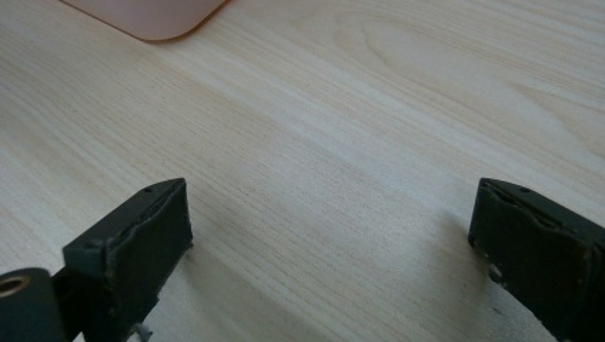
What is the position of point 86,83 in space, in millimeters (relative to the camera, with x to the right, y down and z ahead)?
(-94, -38, 134)

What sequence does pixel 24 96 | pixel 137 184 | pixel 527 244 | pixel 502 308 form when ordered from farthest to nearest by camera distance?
pixel 24 96
pixel 137 184
pixel 502 308
pixel 527 244

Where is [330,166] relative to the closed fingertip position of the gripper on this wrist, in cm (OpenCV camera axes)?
(0.1, -0.8, 0.0)

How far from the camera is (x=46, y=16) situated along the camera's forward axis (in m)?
0.16

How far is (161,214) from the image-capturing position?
7.1 cm

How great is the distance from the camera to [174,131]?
12.1 centimetres

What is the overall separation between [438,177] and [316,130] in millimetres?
48

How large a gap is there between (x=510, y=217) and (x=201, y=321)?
0.09 m

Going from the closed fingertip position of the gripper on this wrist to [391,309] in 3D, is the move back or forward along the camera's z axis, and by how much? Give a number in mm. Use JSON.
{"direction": "back", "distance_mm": 22}

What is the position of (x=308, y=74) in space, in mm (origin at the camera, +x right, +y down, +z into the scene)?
(3, -41, 133)

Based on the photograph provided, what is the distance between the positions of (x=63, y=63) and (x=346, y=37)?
0.425 ft

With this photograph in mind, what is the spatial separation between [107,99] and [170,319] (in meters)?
0.09

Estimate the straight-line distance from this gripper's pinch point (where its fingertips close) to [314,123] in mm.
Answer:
27

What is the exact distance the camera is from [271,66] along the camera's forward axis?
0.446ft

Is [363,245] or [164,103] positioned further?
[164,103]

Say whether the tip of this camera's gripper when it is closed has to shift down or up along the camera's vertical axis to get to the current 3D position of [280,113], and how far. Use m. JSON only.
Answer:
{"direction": "up", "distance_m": 0.029}

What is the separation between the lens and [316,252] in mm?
98

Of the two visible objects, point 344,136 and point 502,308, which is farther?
point 344,136

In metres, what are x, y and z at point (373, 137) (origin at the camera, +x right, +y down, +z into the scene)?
(0.027, -0.012, 0.118)

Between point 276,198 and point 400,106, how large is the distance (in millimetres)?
62

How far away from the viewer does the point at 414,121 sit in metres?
0.12

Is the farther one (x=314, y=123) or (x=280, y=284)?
(x=314, y=123)

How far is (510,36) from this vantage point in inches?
5.53

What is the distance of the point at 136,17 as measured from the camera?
6.05 inches

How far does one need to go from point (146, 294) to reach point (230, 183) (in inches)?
1.97

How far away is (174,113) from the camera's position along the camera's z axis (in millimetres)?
125

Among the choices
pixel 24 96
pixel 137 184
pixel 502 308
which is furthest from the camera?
pixel 24 96
